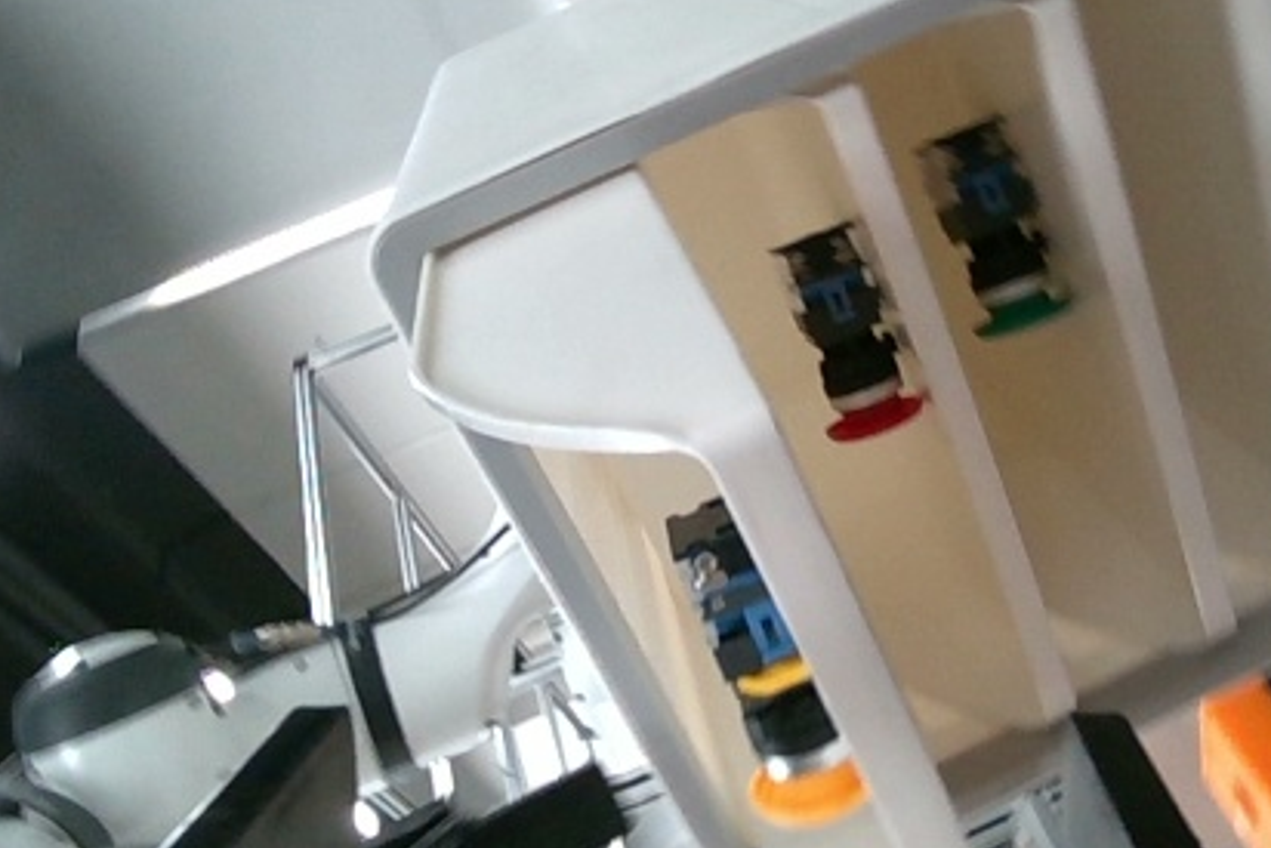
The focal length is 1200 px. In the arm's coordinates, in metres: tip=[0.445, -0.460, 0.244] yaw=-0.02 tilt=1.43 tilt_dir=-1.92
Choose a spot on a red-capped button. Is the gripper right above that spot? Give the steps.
Red-capped button: pixel (865, 383)
Spot straight below the gripper: right of the image
Error right in the image ≈ -0.086 m
Error up in the image ≈ -0.257 m
Image right, in the arm's axes = (cos(yaw), sin(yaw)) = (cos(-0.02), sin(-0.02)) = (1.000, -0.020)
Image up, in the arm's axes = (-sin(yaw), cos(yaw)) = (0.020, 1.000)
Move = error right · image right + error up · image up = -0.086 · (1.000, -0.020) + (-0.257) · (0.020, 1.000) = (-0.091, -0.255) m
Goal = tip + move = (0.445, -0.460) + (-0.091, -0.255) = (0.354, -0.715) m
Length of the move = √((-0.091)² + (-0.255)²) = 0.271 m
Lined up (within 0.02 m)? 0.271 ≥ 0.02, so no
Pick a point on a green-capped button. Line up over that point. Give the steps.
Green-capped button: pixel (1013, 275)
Spot straight below the gripper: right of the image
Error right in the image ≈ -0.100 m
Error up in the image ≈ -0.251 m
Image right, in the arm's axes = (cos(yaw), sin(yaw)) = (cos(-0.02), sin(-0.02)) = (1.000, -0.020)
Image up, in the arm's axes = (-sin(yaw), cos(yaw)) = (0.020, 1.000)
Move = error right · image right + error up · image up = -0.100 · (1.000, -0.020) + (-0.251) · (0.020, 1.000) = (-0.105, -0.249) m
Goal = tip + move = (0.445, -0.460) + (-0.105, -0.249) = (0.340, -0.709) m
Length of the move = √((-0.105)² + (-0.249)²) = 0.270 m
Lined up already (within 0.02 m)? 0.270 ≥ 0.02, so no
